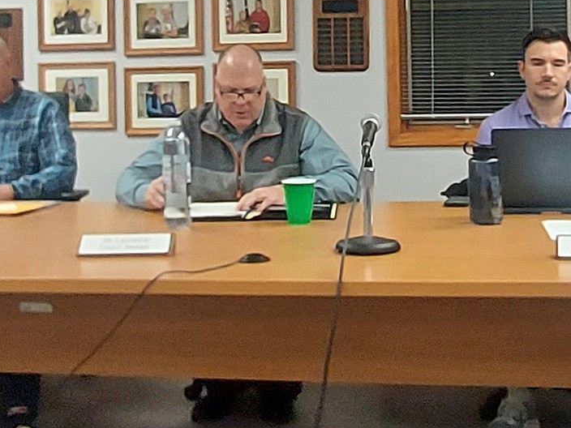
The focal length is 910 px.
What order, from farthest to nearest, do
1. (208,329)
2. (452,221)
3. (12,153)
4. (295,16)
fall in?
(295,16) > (12,153) > (452,221) > (208,329)

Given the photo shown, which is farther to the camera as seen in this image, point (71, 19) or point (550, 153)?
point (71, 19)

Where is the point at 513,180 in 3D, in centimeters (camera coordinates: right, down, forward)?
(52, -8, 208)

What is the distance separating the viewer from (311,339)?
159 cm

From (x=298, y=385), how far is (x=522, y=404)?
0.62 metres

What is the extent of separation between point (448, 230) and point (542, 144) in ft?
1.13

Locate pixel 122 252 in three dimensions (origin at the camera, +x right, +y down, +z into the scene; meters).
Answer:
(-0.29, 0.07, 1.59)

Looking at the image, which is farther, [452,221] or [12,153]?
[12,153]

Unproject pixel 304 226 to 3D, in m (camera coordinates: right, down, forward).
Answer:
(0.04, 0.03, 1.95)

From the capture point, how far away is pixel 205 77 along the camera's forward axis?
151 inches

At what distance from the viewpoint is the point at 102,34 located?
3.87m

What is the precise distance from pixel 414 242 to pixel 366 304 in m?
0.20

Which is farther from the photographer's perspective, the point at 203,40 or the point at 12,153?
the point at 203,40

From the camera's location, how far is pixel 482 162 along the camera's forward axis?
1939mm

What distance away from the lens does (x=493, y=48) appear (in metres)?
3.86

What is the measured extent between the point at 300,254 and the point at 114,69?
2.51 metres

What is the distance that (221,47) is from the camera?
3802 millimetres

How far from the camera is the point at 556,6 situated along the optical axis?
3.80 m

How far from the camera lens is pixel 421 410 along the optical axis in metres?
2.54

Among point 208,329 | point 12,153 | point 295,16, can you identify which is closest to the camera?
point 208,329

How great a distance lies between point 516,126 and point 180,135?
3.73ft

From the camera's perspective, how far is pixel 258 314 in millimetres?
1596

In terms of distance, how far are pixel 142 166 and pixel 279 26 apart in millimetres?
1426
